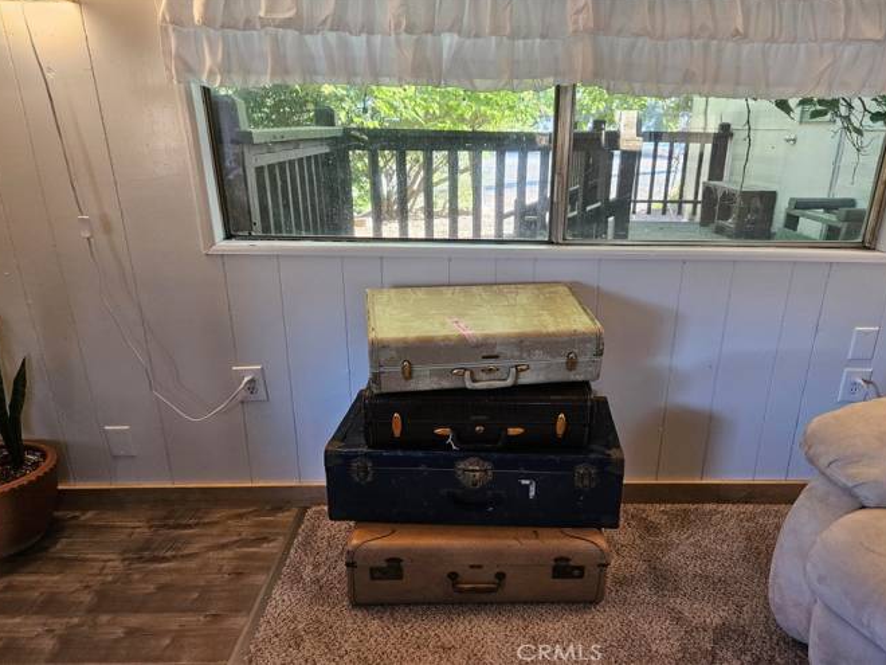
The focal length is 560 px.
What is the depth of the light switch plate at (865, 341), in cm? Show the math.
Endpoints: (863, 326), (863, 360)
Real size ≈ 10.6 cm
Size in pixels = 360 − 326 = 34 px
Distance from the camera = focal length × real size ÷ size in pixels = 560 × 10.6 ÷ 34 = 174.6 cm
